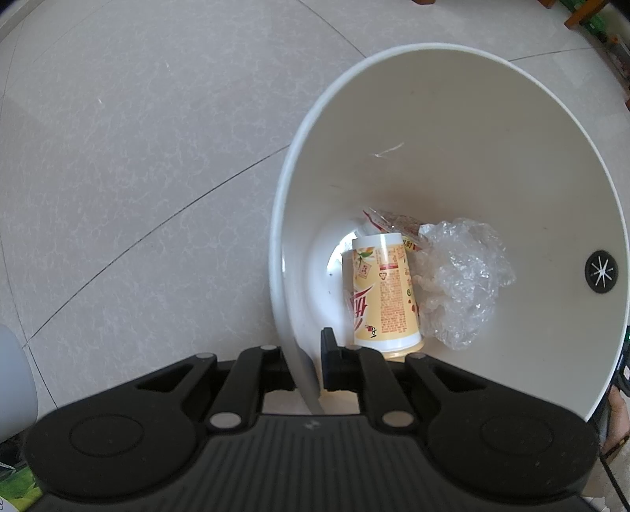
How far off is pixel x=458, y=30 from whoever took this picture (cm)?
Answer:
43.1 cm
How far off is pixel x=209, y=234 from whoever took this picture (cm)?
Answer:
34.3 cm
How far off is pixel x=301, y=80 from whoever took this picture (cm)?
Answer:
39.0 cm
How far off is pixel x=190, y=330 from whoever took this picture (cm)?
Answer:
33.1 cm
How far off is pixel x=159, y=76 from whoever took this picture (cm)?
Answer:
38.1 cm
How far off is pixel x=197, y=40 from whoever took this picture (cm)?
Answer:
39.4 cm
